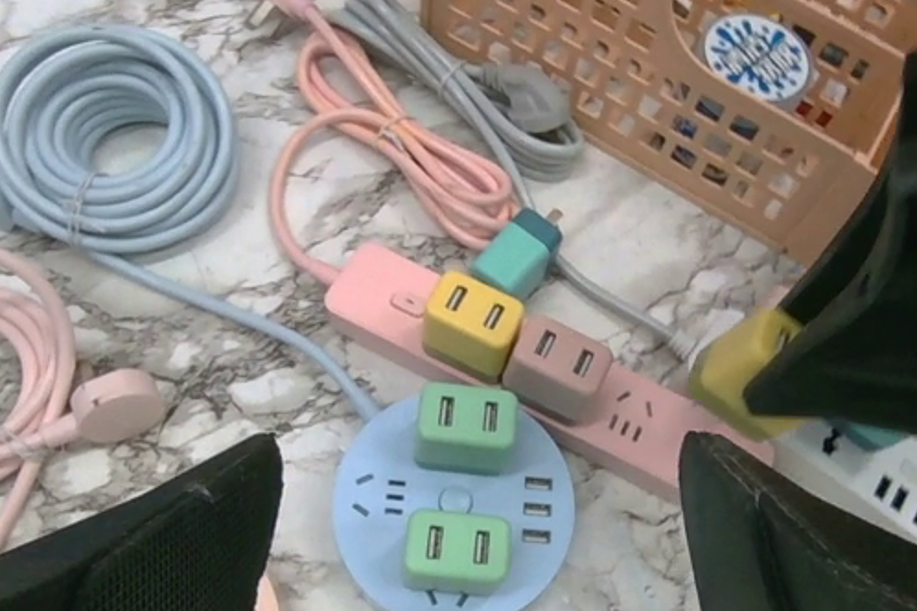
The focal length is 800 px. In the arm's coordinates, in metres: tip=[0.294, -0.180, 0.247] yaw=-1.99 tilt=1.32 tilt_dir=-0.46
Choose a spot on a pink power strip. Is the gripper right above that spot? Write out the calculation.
Pink power strip: pixel (628, 440)
Spot straight below the gripper: (431, 593)
Offset right in the picture ≈ 0.091 m
Offset up in the picture ≈ 0.076 m
Picture right, in the arm's axes = (cos(yaw), sin(yaw)) = (cos(-1.99), sin(-1.99)) = (-0.407, -0.913)
Picture up, in the arm's axes = (-sin(yaw), cos(yaw)) = (0.913, -0.407)
Move = offset right × picture right + offset up × picture up = 0.091 × (-0.407, -0.913) + 0.076 × (0.913, -0.407) = (0.032, -0.114) m
Goal = tip + move = (0.294, -0.180) + (0.032, -0.114) = (0.326, -0.294) m
Distance to move = √(0.032² + (-0.114)²) = 0.118 m
Lined up (within 0.02 m)? 0.118 ≥ 0.02, so no
